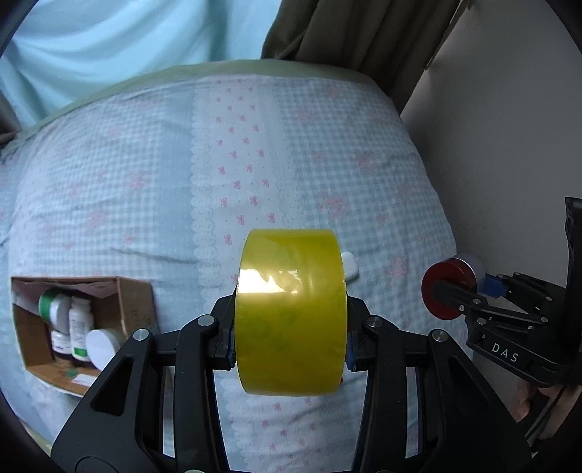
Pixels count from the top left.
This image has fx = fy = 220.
> How far is the bed at (146, 175) from where the picture was taken?
Approximately 0.331 metres.
> How far is the yellow tape roll at (289, 313) from where the picture was taken?
Approximately 0.072 metres.
> How far is the spot at pixel (283, 74) from where the picture was taken?
Approximately 0.457 metres.
> How far is the spot at pixel (372, 249) from where the picture was taken?
Approximately 0.357 metres.
> How far is the spot at pixel (254, 160) from where the picture was taken?
Approximately 0.373 metres.
> How far is the spot at pixel (251, 51) from where the picture was taken?
Approximately 0.616 metres.
